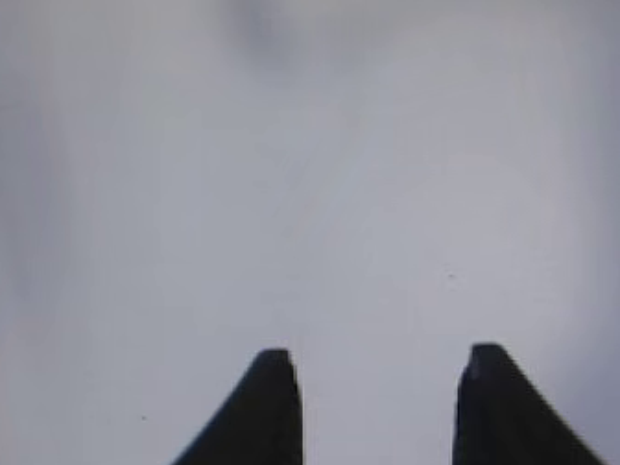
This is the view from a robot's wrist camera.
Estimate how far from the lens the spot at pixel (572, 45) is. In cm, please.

About 26.2 cm

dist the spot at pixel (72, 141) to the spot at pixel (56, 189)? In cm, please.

About 1.8 cm

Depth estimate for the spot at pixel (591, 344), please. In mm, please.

About 291 mm

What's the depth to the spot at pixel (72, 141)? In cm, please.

About 30.4 cm

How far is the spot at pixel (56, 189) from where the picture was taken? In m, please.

About 0.311 m

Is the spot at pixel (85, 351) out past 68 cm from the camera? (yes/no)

No

